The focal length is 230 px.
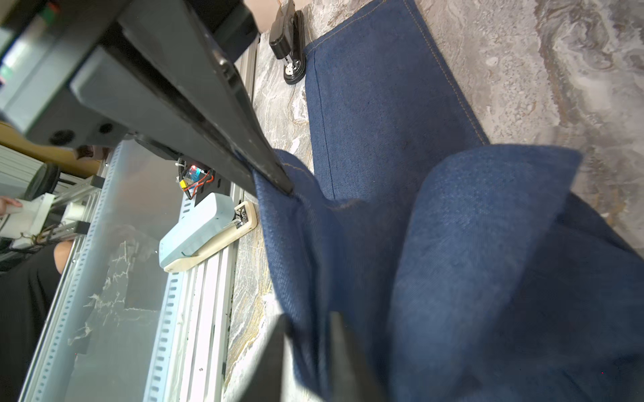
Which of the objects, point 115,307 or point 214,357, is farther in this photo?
point 115,307

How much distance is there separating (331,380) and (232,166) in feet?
0.264

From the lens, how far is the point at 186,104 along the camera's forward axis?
8.5 cm

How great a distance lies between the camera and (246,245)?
0.311m

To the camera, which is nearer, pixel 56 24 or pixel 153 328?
pixel 56 24

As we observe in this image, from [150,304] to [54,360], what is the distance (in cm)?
30.8

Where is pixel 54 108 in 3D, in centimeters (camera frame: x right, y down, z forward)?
(-8.2, -2.7, 7.3)

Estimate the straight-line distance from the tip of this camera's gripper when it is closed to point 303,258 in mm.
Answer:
26

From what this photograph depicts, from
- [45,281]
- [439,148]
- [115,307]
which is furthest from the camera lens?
[45,281]

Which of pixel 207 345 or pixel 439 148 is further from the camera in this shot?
pixel 207 345

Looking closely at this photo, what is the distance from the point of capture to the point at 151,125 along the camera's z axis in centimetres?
7.9

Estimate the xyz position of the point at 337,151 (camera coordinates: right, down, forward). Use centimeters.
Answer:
(3.9, -5.4, 28.4)

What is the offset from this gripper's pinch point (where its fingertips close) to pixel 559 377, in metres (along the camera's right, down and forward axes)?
(0.160, 0.056, 0.047)

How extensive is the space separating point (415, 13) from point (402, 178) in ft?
0.706

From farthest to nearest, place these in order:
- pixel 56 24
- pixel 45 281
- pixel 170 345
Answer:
pixel 45 281, pixel 170 345, pixel 56 24

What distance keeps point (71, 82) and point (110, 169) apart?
0.724 metres

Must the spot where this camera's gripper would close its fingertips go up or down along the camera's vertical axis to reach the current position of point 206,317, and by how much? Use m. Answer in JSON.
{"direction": "down", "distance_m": 0.102}

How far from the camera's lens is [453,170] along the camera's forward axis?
0.327ft

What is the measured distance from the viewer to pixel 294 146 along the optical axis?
32.3 cm

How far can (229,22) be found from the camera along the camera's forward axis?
0.114 meters

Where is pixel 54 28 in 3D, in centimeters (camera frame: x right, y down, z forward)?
(-7.4, -4.6, 6.6)

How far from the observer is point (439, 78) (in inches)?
9.77

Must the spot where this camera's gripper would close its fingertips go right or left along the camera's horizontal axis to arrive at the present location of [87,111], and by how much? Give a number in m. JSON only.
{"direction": "left", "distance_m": 0.079}

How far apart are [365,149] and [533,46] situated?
0.176 meters

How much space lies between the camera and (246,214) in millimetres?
309

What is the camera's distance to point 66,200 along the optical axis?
696 millimetres

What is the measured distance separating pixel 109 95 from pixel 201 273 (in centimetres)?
30.9
